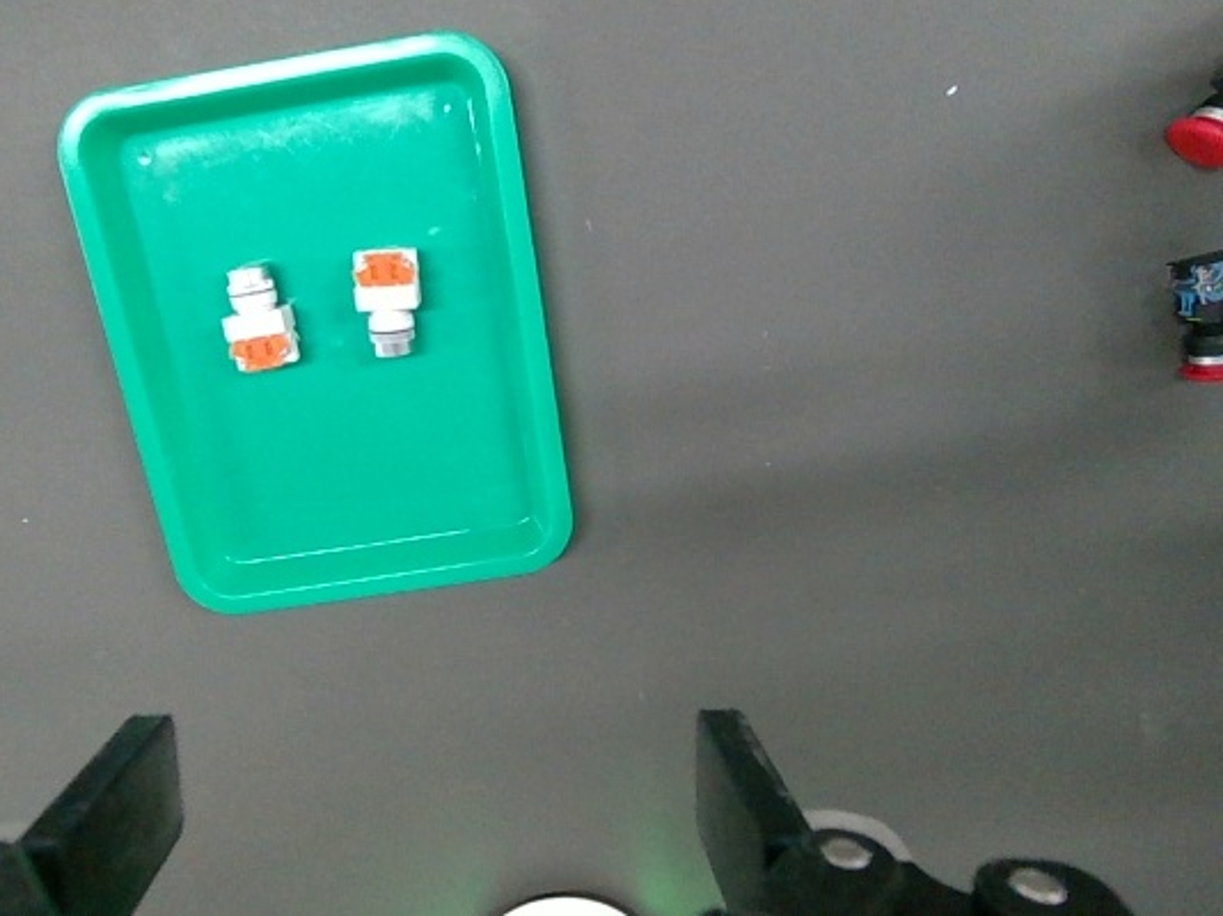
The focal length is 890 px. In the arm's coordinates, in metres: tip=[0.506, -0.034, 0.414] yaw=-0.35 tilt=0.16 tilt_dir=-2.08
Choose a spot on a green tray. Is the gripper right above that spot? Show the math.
Green tray: at (344, 472)
Spot straight below the gripper: (496, 370)
Error right in the image: about -0.102 m
Error up in the image: about -0.067 m
Image right, in the arm's axes = (cos(yaw), sin(yaw)) = (cos(-0.35), sin(-0.35)) = (0.939, -0.343)
Image up, in the arm's axes = (-sin(yaw), cos(yaw)) = (0.343, 0.939)
Move = error right * image right + error up * image up = -0.102 * (0.939, -0.343) + (-0.067) * (0.343, 0.939) = (-0.119, -0.028) m
Goal = tip + move = (0.506, -0.034) + (-0.119, -0.028) = (0.387, -0.062) m
Distance to move = sqrt((-0.119)^2 + (-0.028)^2) = 0.122 m
Lined up (within 0.02 m)? 0.122 >= 0.02, so no
